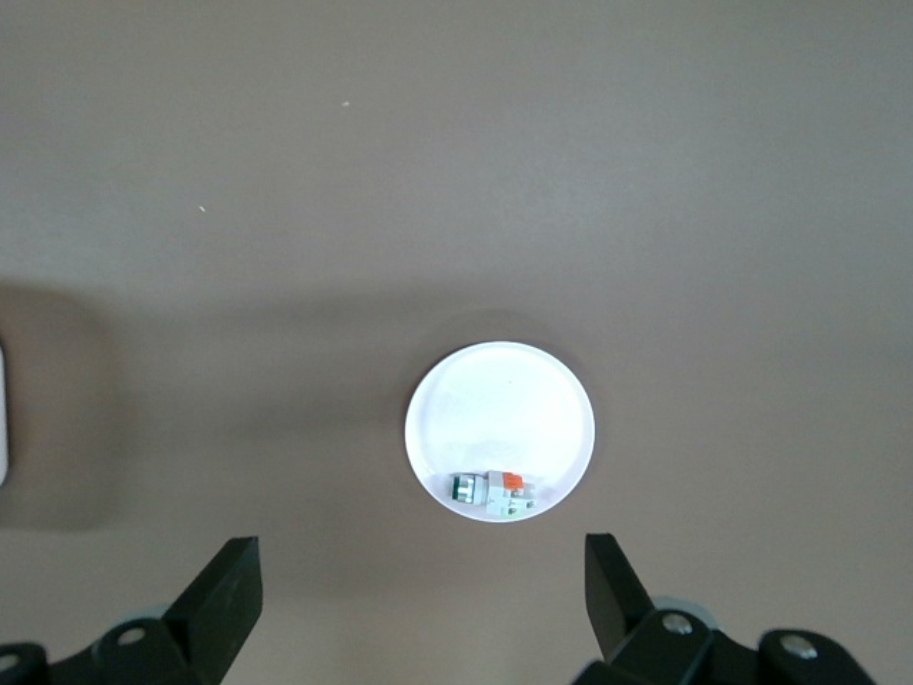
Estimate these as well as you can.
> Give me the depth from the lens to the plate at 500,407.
54.9 centimetres
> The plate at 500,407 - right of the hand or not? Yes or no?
yes
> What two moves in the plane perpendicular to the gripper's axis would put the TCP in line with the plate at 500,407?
5.4 centimetres right; 4.7 centimetres down
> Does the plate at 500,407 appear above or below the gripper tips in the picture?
above
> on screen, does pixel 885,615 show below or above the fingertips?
below
